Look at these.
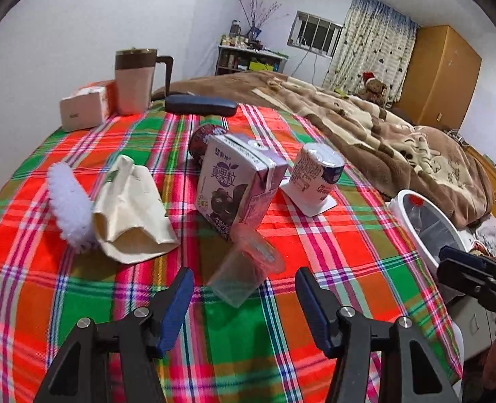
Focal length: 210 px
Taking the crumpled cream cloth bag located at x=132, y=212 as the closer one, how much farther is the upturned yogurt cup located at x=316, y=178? Roughly 2.2 inches.
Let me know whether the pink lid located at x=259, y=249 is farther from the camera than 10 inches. No.
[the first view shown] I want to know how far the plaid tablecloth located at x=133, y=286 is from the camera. Roughly 4.8 inches.
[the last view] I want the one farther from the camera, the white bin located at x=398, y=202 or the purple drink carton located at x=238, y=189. The white bin.
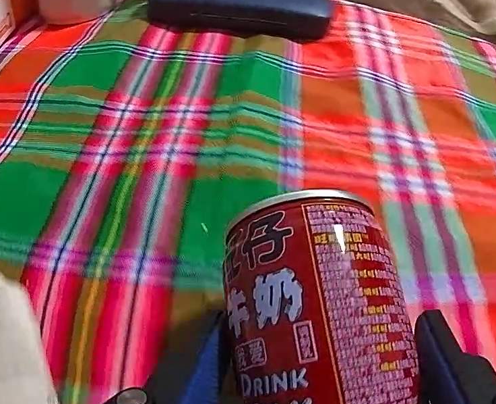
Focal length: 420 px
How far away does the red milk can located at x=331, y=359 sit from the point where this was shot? Roughly 3.5 inches.
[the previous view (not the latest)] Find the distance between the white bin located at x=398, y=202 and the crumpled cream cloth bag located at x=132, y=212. Roughly 14.6 inches.
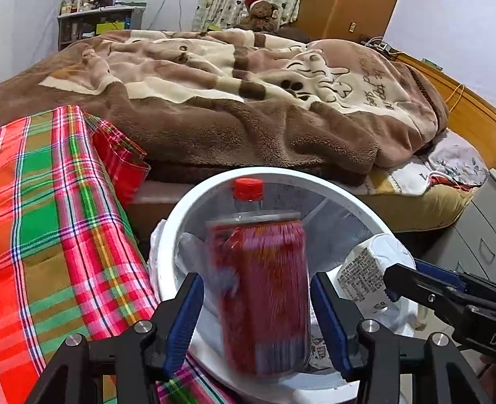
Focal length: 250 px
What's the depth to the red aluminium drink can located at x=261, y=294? Roughly 3.8 inches.
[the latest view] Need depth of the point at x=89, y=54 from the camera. Roughly 23.2 inches.
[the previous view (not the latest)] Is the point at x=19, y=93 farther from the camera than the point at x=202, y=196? Yes.
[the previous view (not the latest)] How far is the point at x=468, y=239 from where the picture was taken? Roughly 7.3 inches.
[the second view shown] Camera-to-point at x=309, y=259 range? Roughly 3.9 inches.
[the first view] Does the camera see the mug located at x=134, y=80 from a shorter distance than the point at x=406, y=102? Yes.
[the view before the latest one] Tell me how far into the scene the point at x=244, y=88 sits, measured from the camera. Roughly 9.7 inches.
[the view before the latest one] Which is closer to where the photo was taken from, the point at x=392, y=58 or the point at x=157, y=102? The point at x=157, y=102.
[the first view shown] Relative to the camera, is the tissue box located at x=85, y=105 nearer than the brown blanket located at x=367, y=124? Yes.
